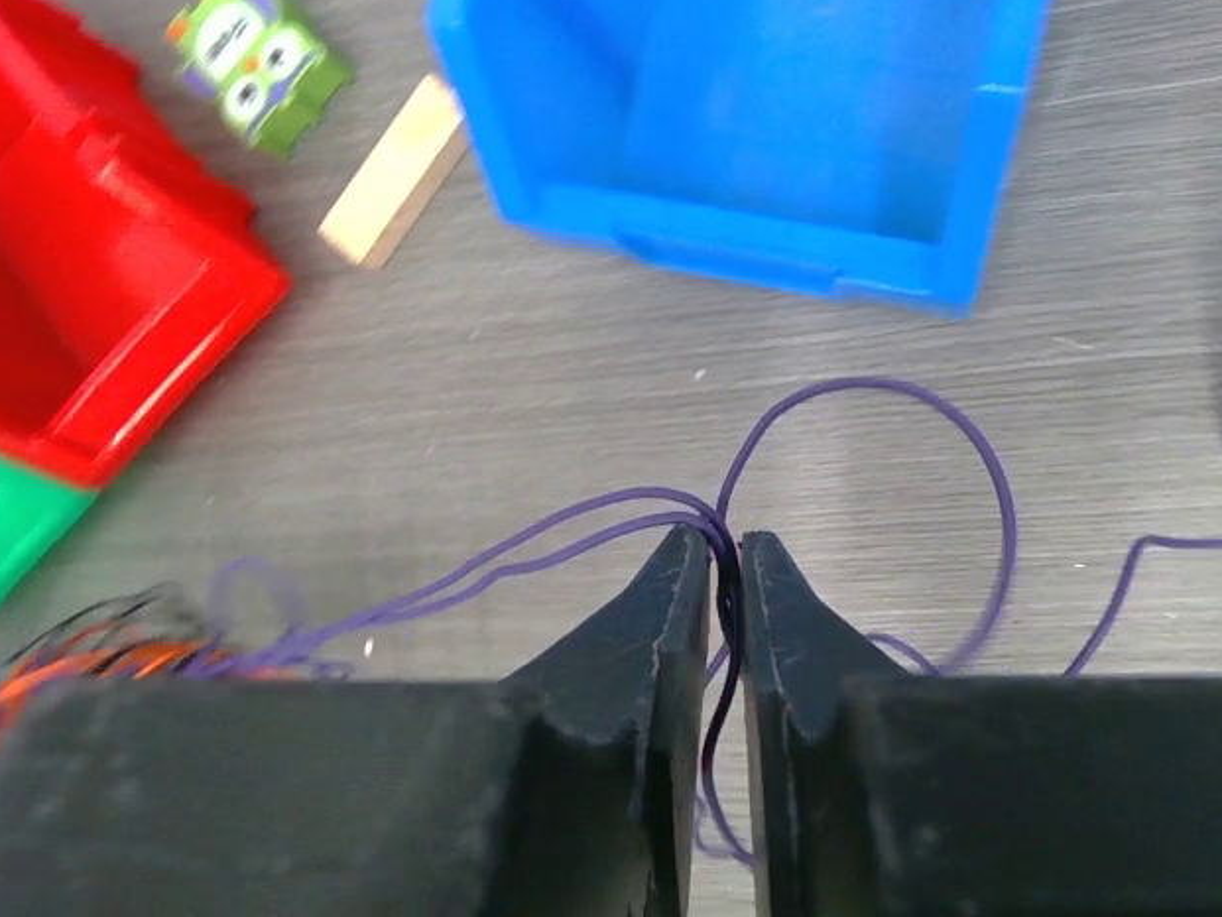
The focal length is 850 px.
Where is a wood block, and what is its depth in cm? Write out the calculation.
Location: (418, 150)
Opposite edges: (372, 153), (431, 195)
Apparent size = sqrt((431 - 372)^2 + (195 - 153)^2) = 72 px
Real size ≈ 2.8 cm
Depth = focal length * real size / apparent size = 850 * 2.8 / 72 = 33.1 cm
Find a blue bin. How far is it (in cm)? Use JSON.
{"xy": [748, 124], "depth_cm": 31.2}
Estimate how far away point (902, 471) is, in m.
0.300
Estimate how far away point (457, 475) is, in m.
0.336
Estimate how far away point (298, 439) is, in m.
0.351
